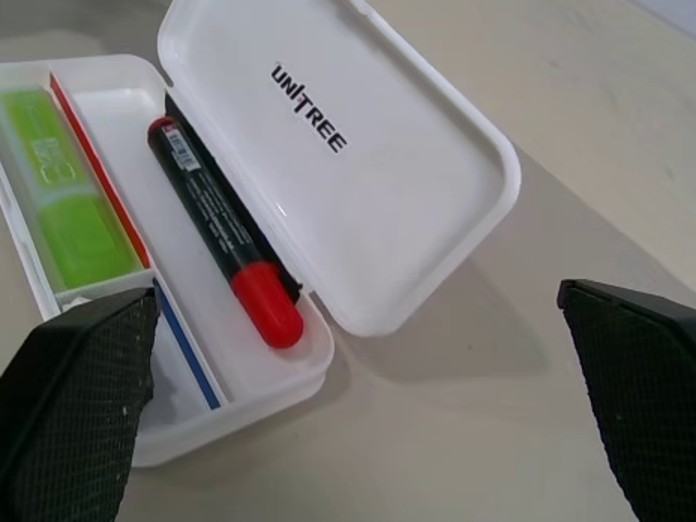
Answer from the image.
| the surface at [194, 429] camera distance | 7.4 in |
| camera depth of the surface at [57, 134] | 10.0 in |
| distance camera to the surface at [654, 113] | 17.8 in |
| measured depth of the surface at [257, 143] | 10.5 in |
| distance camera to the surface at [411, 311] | 8.6 in |
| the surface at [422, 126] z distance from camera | 8.5 in |
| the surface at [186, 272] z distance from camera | 9.4 in |
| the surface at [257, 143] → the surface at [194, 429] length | 5.3 in |
